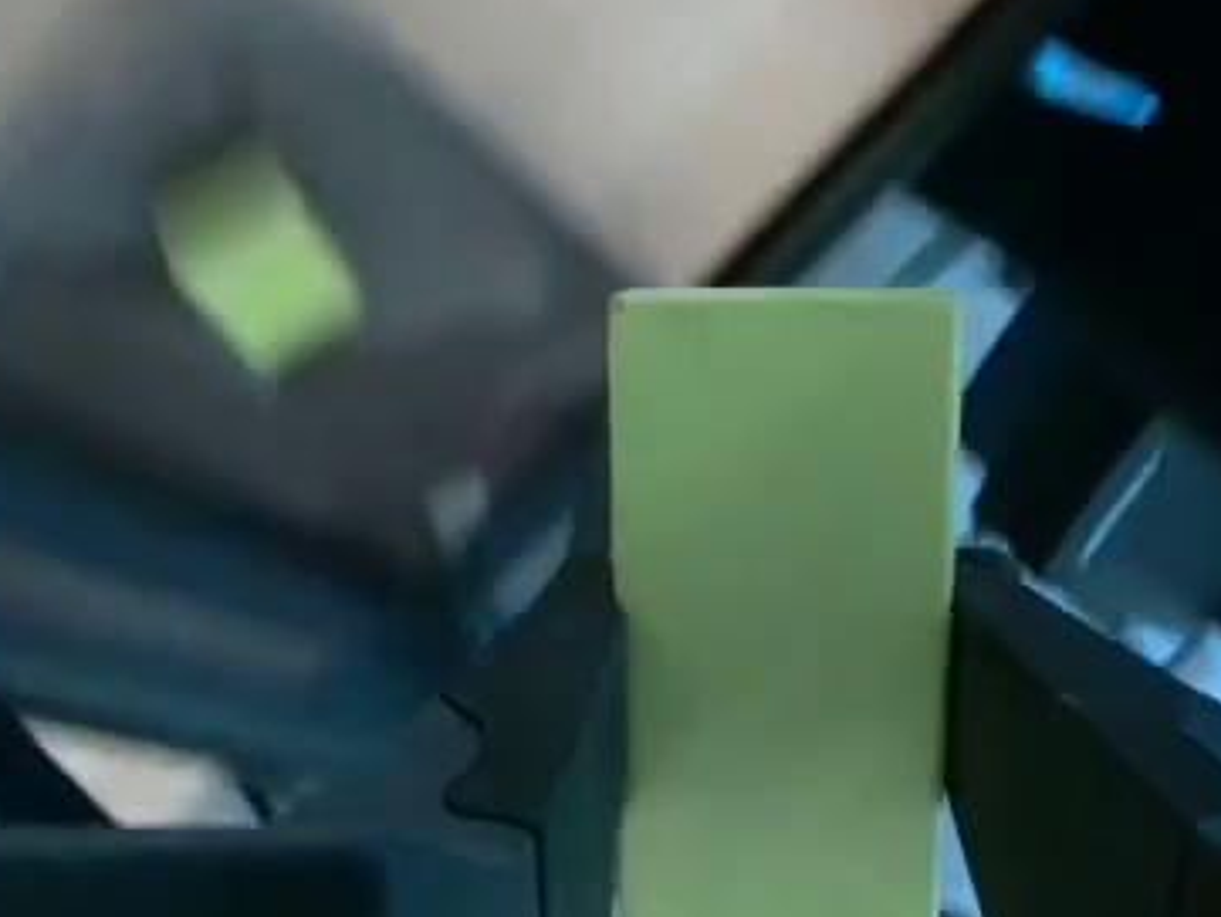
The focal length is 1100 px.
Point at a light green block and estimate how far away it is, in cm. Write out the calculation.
Pixel: (779, 387)
Edge pixels: (630, 624), (945, 624)
Apparent span = 945 - 630 = 315 px
Actual span ≈ 2.6 cm
Distance from the camera = focal length * actual span / apparent span = 1100 * 2.6 / 315 = 9.1 cm
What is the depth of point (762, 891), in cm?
9.7
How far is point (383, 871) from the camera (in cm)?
3.9
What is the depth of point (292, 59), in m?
0.238
